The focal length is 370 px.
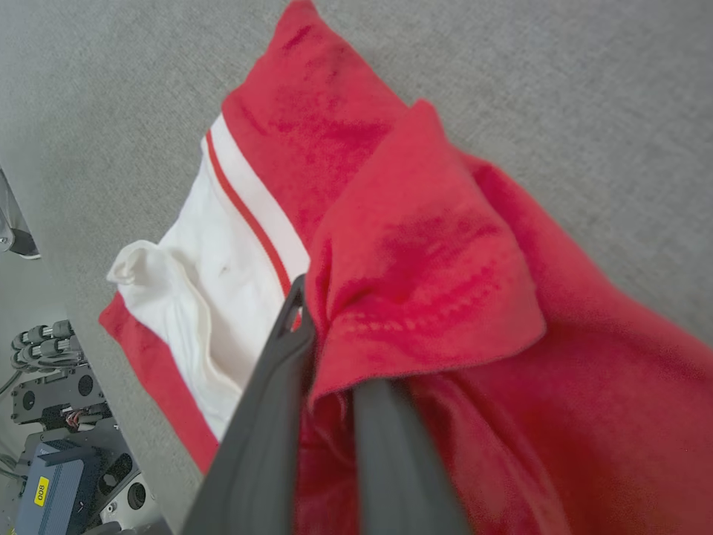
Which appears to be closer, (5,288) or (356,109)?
(356,109)

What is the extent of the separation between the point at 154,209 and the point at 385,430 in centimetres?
16.9

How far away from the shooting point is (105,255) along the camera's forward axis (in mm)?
186

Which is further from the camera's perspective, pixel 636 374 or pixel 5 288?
pixel 5 288

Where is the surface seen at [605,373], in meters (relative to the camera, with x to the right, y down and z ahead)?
(0.067, 0.029, 0.104)

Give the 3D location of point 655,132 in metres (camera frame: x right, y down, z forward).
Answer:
(0.098, -0.044, 0.124)

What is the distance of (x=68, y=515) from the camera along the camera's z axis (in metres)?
0.38

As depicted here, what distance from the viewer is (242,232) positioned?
0.14m

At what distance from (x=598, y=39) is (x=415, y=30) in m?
0.07

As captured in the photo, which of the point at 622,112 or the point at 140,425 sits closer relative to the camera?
the point at 622,112

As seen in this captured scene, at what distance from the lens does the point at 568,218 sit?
124 millimetres

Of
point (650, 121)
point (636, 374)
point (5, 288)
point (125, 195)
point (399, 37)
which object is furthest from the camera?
point (5, 288)

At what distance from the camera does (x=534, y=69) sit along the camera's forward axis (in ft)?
0.46

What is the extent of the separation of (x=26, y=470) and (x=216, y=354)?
51.3 cm

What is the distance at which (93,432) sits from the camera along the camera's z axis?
42.5 centimetres

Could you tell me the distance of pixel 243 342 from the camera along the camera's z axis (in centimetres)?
13.4

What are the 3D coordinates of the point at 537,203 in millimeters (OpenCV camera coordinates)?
(56, -20, 119)

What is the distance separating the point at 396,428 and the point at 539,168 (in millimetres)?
107

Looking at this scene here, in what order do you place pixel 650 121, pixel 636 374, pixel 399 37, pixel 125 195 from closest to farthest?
pixel 636 374
pixel 650 121
pixel 399 37
pixel 125 195

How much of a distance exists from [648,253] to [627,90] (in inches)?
2.29

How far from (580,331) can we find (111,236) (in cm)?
21.5

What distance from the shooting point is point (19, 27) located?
265 millimetres

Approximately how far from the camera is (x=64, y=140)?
8.49 inches
